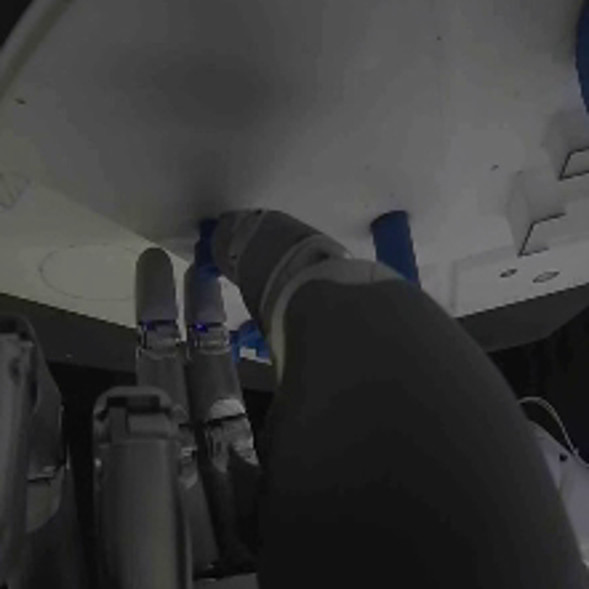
relative depth point 25,305 wrt point 185,123: 8.5 cm
estimated 3D distance, point 270,94 to point 185,123: 2.6 cm
range to point 411,121: 11.6 cm
